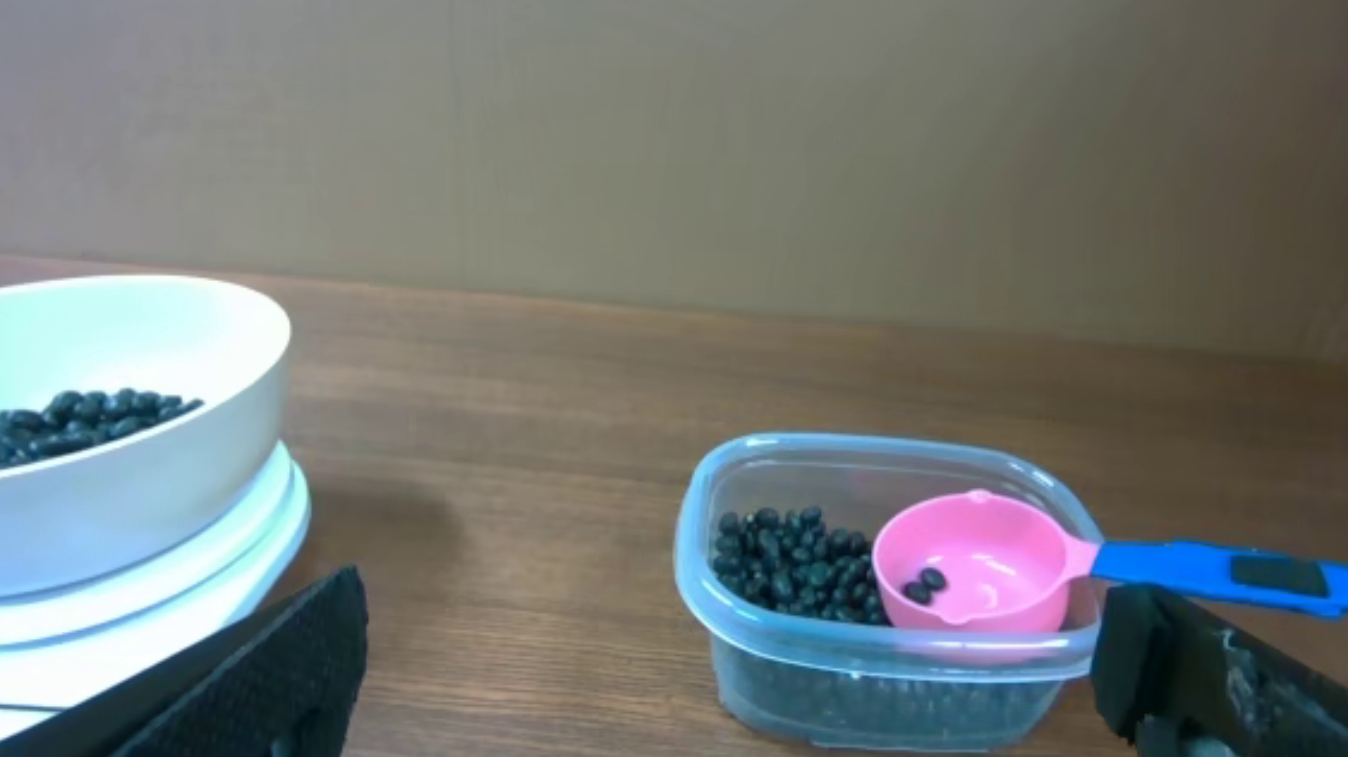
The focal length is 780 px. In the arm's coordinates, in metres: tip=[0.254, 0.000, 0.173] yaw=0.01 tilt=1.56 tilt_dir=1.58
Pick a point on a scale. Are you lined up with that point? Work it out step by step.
Scale: pixel (84, 633)
Where the gripper would land, going straight down: below the picture
Offset right in the picture ≈ -0.222 m
Offset up in the picture ≈ 0.126 m
Picture right, in the arm's axes = (cos(yaw), sin(yaw)) = (cos(0.01), sin(0.01)) = (1.000, 0.010)
Picture up, in the arm's axes = (-sin(yaw), cos(yaw)) = (-0.010, 1.000)
Move = offset right * picture right + offset up * picture up = -0.222 * (1.000, 0.010) + 0.126 * (-0.010, 1.000) = (-0.223, 0.124) m
Goal = tip + move = (0.254, 0.000) + (-0.223, 0.124) = (0.031, 0.124) m
Length of the move = sqrt((-0.223)^2 + 0.124^2) = 0.255 m
Lined up (within 0.02 m)? 0.255 >= 0.02, so no
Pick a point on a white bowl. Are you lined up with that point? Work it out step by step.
White bowl: pixel (168, 334)
Where the gripper would land, going straight down: below the picture
Offset right in the picture ≈ -0.269 m
Offset up in the picture ≈ 0.258 m
Picture right, in the arm's axes = (cos(yaw), sin(yaw)) = (cos(0.01), sin(0.01)) = (1.000, 0.010)
Picture up, in the arm's axes = (-sin(yaw), cos(yaw)) = (-0.010, 1.000)
Move = offset right * picture right + offset up * picture up = -0.269 * (1.000, 0.010) + 0.258 * (-0.010, 1.000) = (-0.272, 0.255) m
Goal = tip + move = (0.254, 0.000) + (-0.272, 0.255) = (-0.018, 0.255) m
Length of the move = sqrt((-0.272)^2 + 0.255^2) = 0.373 m
Lined up (within 0.02 m)? 0.373 >= 0.02, so no
